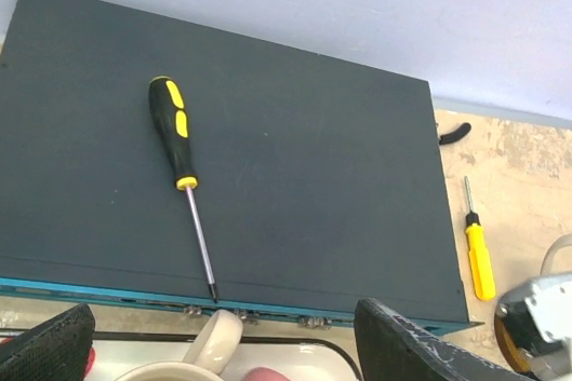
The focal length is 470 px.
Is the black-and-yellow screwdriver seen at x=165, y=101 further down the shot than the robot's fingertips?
No.
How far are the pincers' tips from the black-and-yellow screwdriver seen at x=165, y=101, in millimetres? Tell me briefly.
287 mm in a straight line.
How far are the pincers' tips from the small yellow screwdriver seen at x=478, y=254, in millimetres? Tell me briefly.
437 mm in a straight line.
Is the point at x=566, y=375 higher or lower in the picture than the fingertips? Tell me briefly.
The point at x=566, y=375 is lower in the picture.
